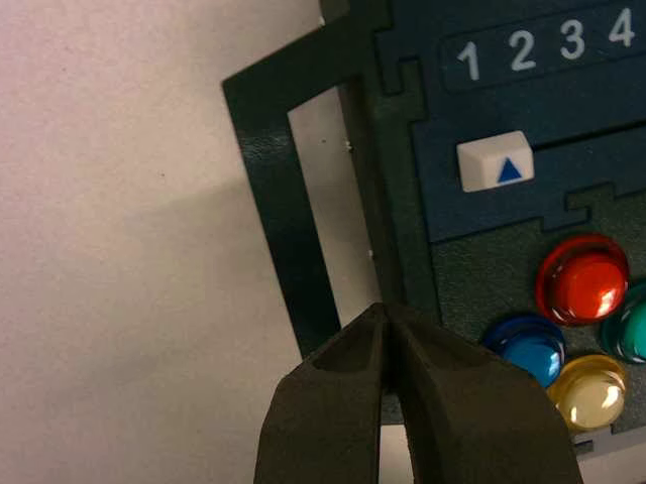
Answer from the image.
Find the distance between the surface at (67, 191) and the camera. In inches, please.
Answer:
8.4
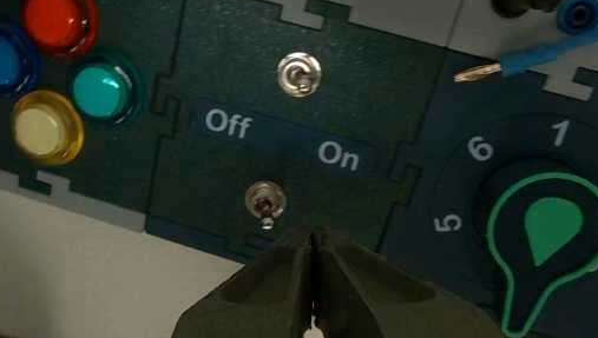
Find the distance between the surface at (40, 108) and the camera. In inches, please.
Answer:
8.0
